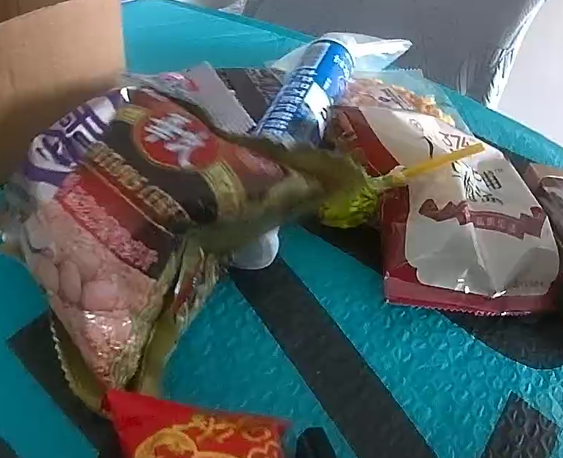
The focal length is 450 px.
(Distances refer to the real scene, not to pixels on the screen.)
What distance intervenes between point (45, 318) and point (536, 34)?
5.383ft

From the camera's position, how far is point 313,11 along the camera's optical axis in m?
0.600

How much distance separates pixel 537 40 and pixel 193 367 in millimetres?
1620

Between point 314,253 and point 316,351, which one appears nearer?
point 316,351

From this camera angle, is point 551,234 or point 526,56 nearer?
point 551,234

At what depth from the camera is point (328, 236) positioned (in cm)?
19.4

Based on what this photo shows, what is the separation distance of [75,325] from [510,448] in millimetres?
143

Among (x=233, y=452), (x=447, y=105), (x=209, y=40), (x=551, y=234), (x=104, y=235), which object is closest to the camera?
(x=233, y=452)

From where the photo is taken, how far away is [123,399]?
9.3cm

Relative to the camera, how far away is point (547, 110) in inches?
54.22

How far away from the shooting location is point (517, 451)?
4.94 inches

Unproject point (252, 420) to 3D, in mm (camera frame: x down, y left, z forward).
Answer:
(43, 6, 96)

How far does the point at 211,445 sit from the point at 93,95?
0.636 ft

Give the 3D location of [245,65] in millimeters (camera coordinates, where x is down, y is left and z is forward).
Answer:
(-133, 25, 346)

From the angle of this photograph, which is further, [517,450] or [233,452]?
[517,450]

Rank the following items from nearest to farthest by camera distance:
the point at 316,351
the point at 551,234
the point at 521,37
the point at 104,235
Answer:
1. the point at 104,235
2. the point at 316,351
3. the point at 551,234
4. the point at 521,37

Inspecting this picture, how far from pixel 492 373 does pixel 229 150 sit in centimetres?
12.1

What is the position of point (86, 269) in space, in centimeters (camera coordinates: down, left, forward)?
(0.9, 5.0, 10.9)

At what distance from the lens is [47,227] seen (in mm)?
114

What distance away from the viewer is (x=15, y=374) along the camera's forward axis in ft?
0.405

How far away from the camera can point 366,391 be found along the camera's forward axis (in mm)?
138

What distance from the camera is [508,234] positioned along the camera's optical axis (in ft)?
0.573

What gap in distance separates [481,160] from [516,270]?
6.2 centimetres
